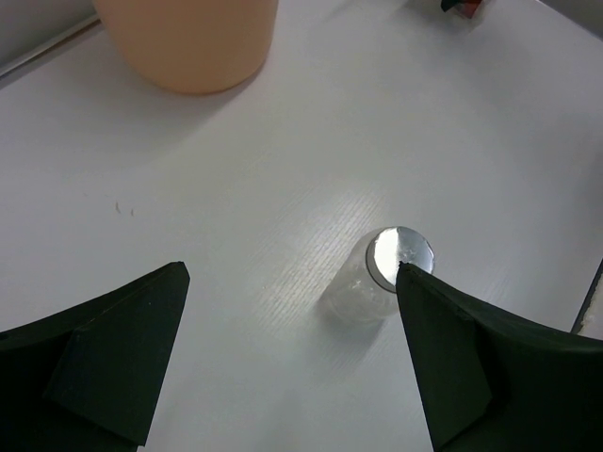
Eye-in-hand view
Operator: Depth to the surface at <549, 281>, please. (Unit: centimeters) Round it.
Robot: Its depth is about 44cm.
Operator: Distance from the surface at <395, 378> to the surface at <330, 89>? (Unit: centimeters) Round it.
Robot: Close to 37cm.
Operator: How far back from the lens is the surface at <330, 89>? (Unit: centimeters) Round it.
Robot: Roughly 51cm from the viewpoint.
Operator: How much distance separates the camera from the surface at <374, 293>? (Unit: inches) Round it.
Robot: That's 12in.
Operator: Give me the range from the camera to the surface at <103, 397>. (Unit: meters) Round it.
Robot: Maybe 0.09m.
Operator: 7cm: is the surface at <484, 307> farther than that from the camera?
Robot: yes
